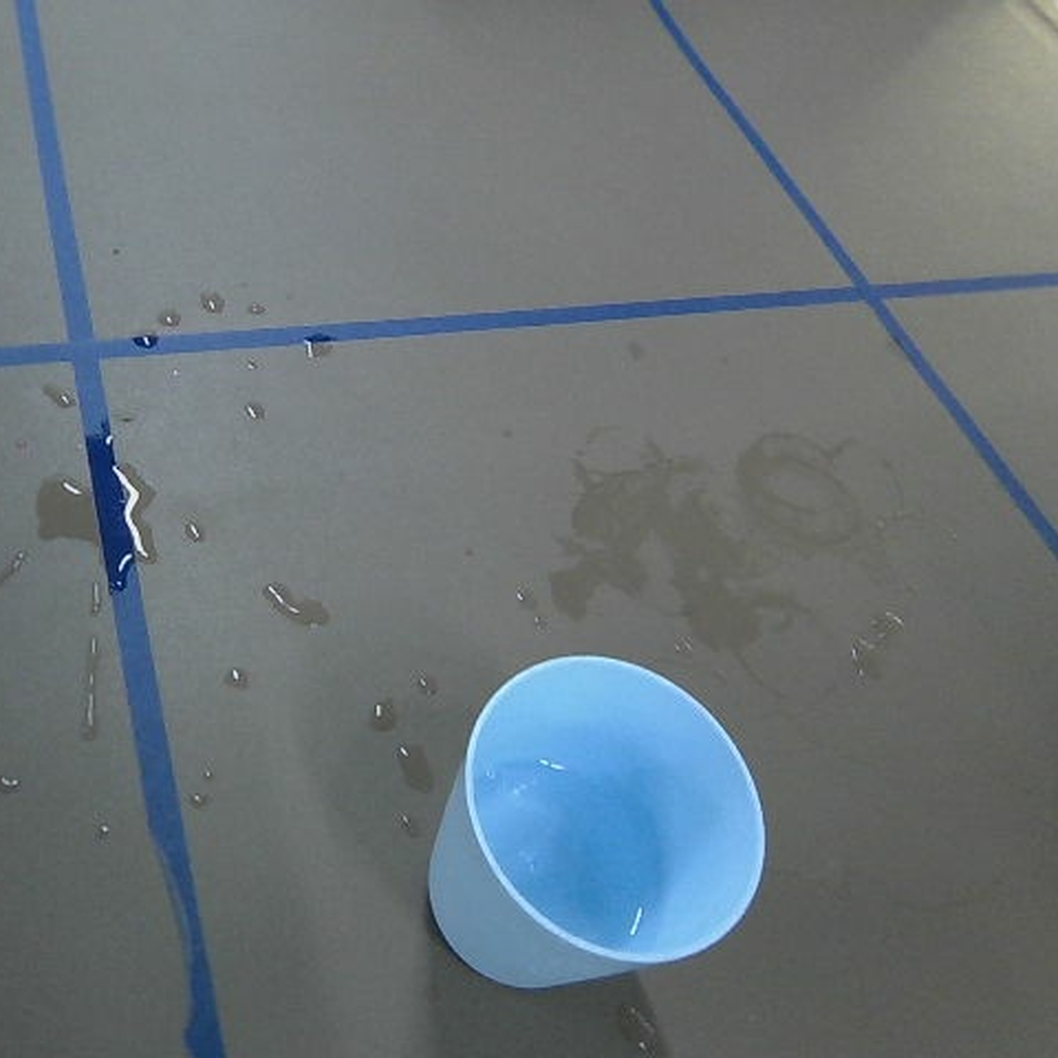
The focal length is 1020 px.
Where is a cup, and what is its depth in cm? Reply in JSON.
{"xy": [600, 838], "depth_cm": 31.1}
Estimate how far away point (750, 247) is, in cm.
53.4
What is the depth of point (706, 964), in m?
0.314
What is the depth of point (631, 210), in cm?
53.2
